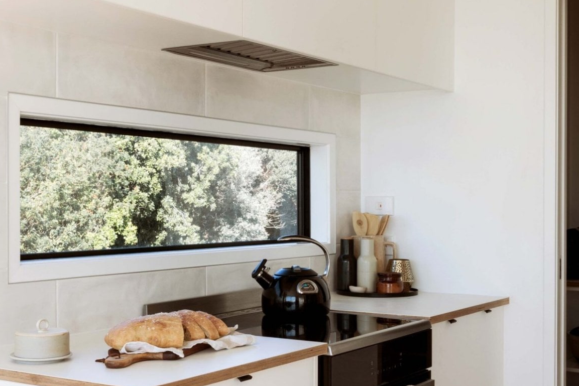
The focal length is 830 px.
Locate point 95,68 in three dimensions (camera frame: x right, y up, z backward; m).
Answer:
(-0.51, 0.33, -2.19)

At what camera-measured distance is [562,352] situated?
3.09 metres

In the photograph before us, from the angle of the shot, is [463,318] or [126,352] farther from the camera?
[463,318]

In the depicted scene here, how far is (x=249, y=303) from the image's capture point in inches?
107

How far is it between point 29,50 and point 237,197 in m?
1.07

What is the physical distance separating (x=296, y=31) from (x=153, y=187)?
65 cm

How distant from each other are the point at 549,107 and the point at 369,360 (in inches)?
52.5

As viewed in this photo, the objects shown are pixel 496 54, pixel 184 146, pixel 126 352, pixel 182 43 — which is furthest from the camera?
pixel 496 54

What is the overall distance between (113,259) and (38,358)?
542 millimetres

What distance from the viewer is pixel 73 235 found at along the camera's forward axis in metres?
2.23

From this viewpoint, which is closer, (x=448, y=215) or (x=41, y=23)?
(x=41, y=23)

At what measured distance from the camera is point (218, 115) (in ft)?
8.63

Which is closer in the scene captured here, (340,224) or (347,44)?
(347,44)

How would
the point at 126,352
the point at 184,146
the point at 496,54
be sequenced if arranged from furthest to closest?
the point at 496,54
the point at 184,146
the point at 126,352

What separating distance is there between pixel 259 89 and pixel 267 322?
0.82 metres

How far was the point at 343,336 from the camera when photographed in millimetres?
2198

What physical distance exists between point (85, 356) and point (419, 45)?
1728 millimetres

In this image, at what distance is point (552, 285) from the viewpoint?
304 centimetres

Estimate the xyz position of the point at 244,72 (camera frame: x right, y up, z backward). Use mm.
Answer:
(-149, 398, -2743)

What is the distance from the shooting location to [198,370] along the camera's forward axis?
1690mm

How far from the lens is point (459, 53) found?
128 inches

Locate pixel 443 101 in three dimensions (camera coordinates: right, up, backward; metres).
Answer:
(0.60, 0.36, -3.27)

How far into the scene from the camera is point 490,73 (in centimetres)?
318
